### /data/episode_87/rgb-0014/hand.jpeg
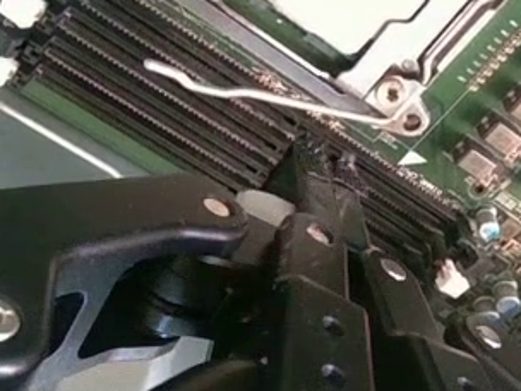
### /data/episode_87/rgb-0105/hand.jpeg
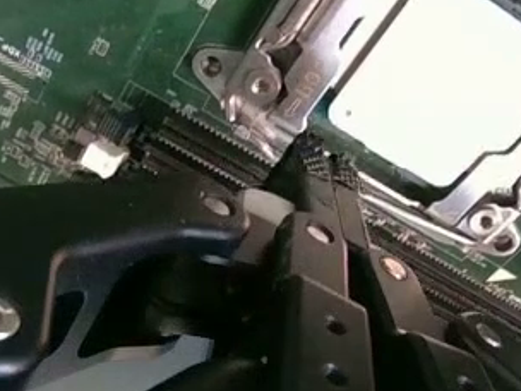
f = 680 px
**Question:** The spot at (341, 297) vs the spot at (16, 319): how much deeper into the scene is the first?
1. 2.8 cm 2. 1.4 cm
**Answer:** 1. 2.8 cm

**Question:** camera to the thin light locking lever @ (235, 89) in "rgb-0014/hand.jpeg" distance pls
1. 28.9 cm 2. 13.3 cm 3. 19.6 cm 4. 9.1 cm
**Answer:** 3. 19.6 cm

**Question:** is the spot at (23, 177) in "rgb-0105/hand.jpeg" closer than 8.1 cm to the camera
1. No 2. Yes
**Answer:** 1. No

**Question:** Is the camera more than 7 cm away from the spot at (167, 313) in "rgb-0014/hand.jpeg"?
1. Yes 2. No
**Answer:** 1. Yes

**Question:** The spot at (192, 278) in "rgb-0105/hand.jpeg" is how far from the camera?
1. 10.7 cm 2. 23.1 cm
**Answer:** 1. 10.7 cm

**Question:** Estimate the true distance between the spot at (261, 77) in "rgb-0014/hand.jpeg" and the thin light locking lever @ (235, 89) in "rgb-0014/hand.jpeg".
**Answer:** 0.8 cm

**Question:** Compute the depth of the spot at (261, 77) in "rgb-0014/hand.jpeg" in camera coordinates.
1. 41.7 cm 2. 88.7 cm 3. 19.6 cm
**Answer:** 3. 19.6 cm

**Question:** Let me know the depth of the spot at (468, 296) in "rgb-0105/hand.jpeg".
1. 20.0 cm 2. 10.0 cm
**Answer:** 1. 20.0 cm

